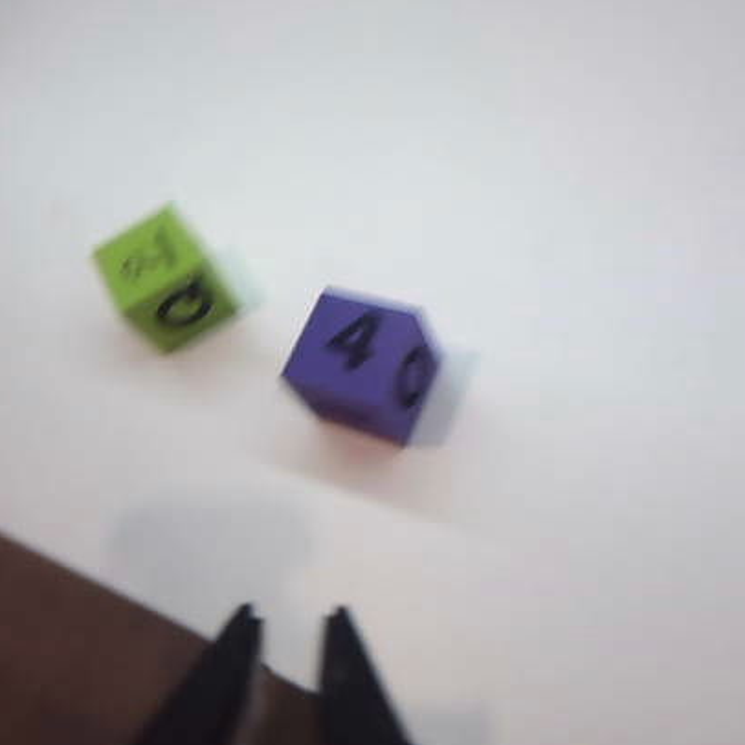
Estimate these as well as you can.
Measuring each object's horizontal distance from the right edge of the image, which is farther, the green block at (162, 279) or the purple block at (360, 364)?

the green block

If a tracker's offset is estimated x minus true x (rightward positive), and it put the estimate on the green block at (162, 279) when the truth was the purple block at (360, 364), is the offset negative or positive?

negative

